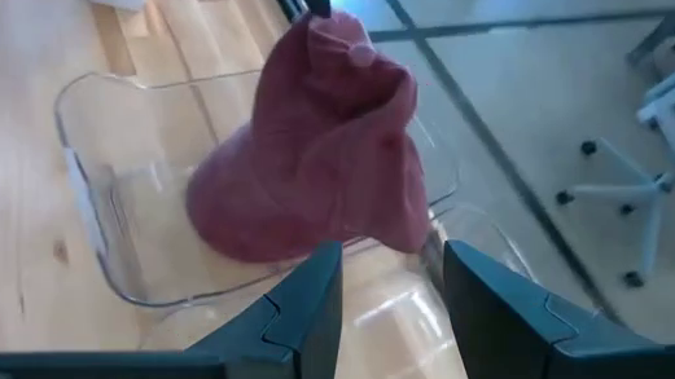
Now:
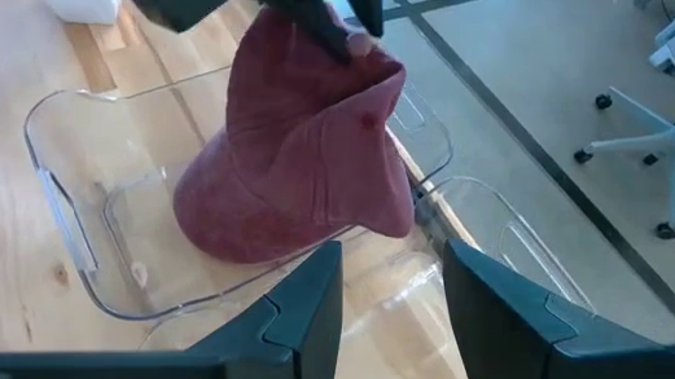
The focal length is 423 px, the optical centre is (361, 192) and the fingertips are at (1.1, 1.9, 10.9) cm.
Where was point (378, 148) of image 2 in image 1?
[399, 164]
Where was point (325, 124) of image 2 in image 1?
[348, 135]
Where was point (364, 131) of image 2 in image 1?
[386, 146]
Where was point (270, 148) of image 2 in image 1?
[291, 152]
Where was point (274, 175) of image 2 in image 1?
[293, 180]
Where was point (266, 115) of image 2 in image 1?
[291, 120]
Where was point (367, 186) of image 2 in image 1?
[385, 200]
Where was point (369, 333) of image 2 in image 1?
[357, 342]
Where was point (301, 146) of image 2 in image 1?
[324, 154]
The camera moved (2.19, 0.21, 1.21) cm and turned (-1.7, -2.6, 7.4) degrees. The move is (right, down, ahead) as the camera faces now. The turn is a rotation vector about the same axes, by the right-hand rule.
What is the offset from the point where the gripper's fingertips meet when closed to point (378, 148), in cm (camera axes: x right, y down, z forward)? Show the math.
Same point in image 1: (399, 164)
Lens distortion: small
Without the rotation = (399, 164) rotated by (1.7, 2.6, -7.4) degrees = (414, 145)
Parallax in x = 414 - 378 = 36 px
Pixels from centre = 414 - 361 = 53 px
Depth = (focal length * move right - pixels from centre * move ahead) / parallax = (423 * 2.19 - 53 * 1.21) / 36 = (926.37 - 64.13) / 36 = 862.24 / 36 = 24.0 cm
Right of the camera = (x - centre x) * depth / focal length = (378 - 361) * 24.0 / 423 = 1.0 cm
Down from the camera = (y - centre y) * depth / focal length = (148 - 192) * 24.0 / 423 = -2.5 cm
Offset = (right, down, depth) - fingertips = (1.0, -2.5, 24.0) - (1.1, 1.9, 10.9) = (-0.1, -4.4, 13.1) cm
Would closing now pinch that exact spot? no
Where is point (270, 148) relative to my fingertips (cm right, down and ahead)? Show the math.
Same point in image 1: (291, 152)
Lens distortion: small
Without the rotation = (291, 152) rotated by (1.7, 2.6, -7.4) degrees = (305, 148)
Parallax in x = 305 - 270 = 35 px
Pixels from centre = 305 - 361 = -56 px
Depth = (focal length * move right - pixels from centre * move ahead) / parallax = (423 * 2.19 - (-56) * 1.21) / 35 = (926.37 - (-67.76)) / 35 = 994.13 / 35 = 28.4 cm
Right of the camera = (x - centre x) * depth / focal length = (270 - 361) * 28.4 / 423 = -6.1 cm
Down from the camera = (y - centre y) * depth / focal length = (148 - 192) * 28.4 / 423 = -3.0 cm
Offset = (right, down, depth) - fingertips = (-6.1, -3.0, 28.4) - (1.1, 1.9, 10.9) = (-7.2, -4.9, 17.5) cm
Would closing now pinch that exact spot? no
